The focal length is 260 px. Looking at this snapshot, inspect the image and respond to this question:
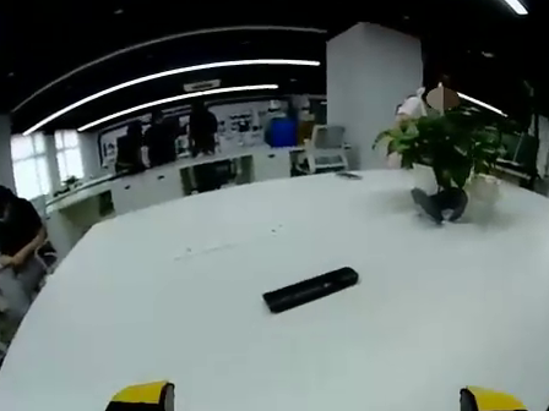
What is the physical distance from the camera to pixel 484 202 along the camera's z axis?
1.763 ft

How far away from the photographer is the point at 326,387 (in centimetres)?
20.9

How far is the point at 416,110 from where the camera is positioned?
123.0cm

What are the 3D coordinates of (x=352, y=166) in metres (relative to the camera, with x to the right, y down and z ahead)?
(0.902, -0.480, 2.979)

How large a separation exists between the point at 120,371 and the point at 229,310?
18.8 cm

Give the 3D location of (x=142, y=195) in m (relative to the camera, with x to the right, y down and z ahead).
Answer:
(-1.330, -0.164, 2.387)

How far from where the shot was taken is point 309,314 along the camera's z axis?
322mm

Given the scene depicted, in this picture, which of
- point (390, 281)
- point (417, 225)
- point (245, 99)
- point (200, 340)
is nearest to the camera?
point (200, 340)

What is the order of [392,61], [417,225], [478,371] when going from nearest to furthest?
[478,371] < [417,225] < [392,61]

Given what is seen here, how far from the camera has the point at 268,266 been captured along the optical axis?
0.459m

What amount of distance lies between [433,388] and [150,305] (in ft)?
1.401

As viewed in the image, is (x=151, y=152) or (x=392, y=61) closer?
(x=392, y=61)

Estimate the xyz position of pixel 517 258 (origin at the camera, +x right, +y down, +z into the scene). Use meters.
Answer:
(0.515, 0.084, 0.366)

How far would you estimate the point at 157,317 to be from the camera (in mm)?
348

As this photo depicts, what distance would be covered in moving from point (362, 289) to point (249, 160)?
2.520 metres

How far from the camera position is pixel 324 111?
14.702 feet

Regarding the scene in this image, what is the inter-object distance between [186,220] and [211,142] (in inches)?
105.84

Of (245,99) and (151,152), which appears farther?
(245,99)

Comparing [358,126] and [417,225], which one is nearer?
[417,225]

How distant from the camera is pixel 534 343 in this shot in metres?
0.171

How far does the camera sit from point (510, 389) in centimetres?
13.2

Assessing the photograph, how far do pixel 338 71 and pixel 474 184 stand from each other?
303.9 centimetres

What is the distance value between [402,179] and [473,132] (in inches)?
20.41
